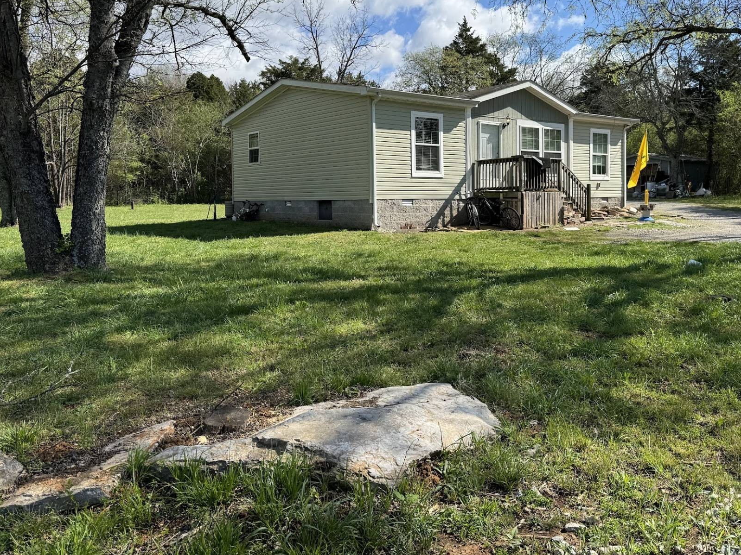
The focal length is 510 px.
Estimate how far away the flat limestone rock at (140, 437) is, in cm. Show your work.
Opposite edges: (104, 452), (174, 425)
Actual size: about 34.8 cm
Size in pixels = sqrt((174 - 104)^2 + (452 - 425)^2) = 75 px
Distance from the camera = focal length * actual size / size in pixels = 510 * 34.8 / 75 = 236.6 cm
